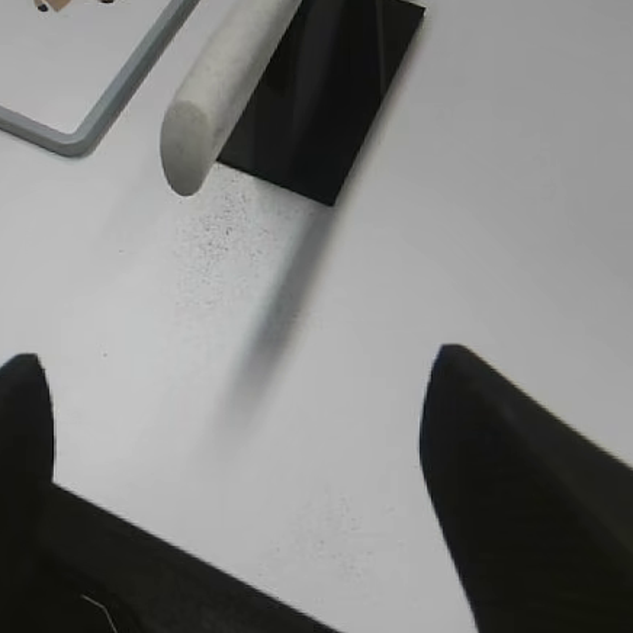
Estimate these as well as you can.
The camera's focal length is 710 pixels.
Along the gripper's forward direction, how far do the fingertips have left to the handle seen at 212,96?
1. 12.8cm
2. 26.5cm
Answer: 1.
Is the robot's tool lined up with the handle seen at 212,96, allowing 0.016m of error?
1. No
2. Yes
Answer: 1.
